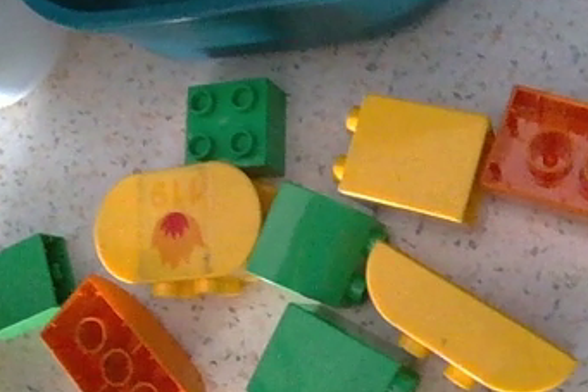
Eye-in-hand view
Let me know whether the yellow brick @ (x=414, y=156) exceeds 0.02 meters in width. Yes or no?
Yes.
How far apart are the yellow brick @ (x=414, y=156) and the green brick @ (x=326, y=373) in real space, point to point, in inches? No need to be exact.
Close to 3 inches.
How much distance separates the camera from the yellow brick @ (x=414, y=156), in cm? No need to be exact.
Close to 20 centimeters.
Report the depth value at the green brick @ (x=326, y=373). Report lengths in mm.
200 millimeters or so.
